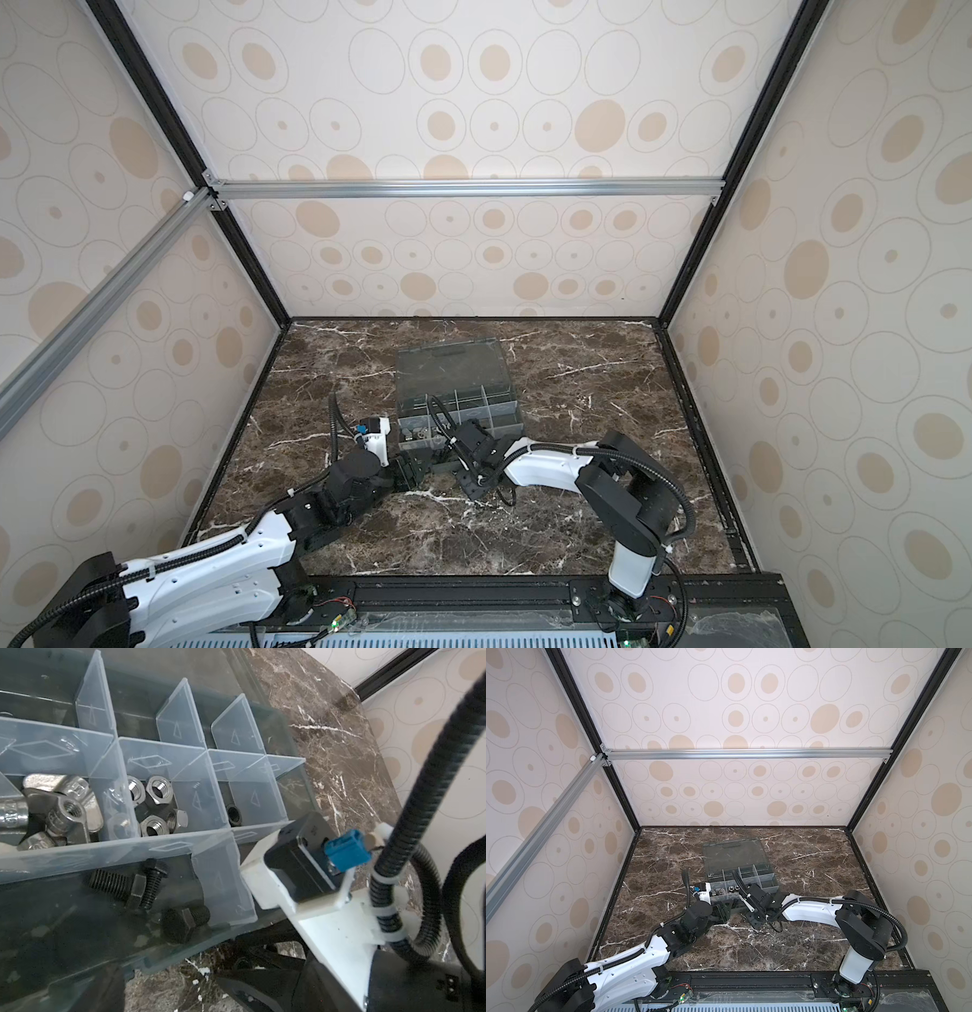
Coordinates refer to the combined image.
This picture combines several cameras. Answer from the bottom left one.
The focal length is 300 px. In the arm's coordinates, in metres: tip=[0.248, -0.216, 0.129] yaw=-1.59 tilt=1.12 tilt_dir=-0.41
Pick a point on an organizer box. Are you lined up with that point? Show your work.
Organizer box: pixel (30, 938)
Going straight down, the gripper lands at: (84, 991)
Gap right in the image ≈ -0.035 m
Gap up in the image ≈ 0.024 m
Image right, in the arm's axes = (cos(yaw), sin(yaw)) = (cos(-1.59), sin(-1.59)) = (-0.019, -1.000)
Image up, in the arm's axes = (-sin(yaw), cos(yaw)) = (1.000, -0.019)
Move = gap right × image right + gap up × image up = -0.035 × (-0.019, -1.000) + 0.024 × (1.000, -0.019) = (0.025, 0.035) m
New position = tip + move = (0.248, -0.216) + (0.025, 0.035) = (0.273, -0.181) m
Distance to move = √(0.025² + 0.035²) = 0.043 m
Lined up (within 0.02 m)? 0.043 ≥ 0.02, so no
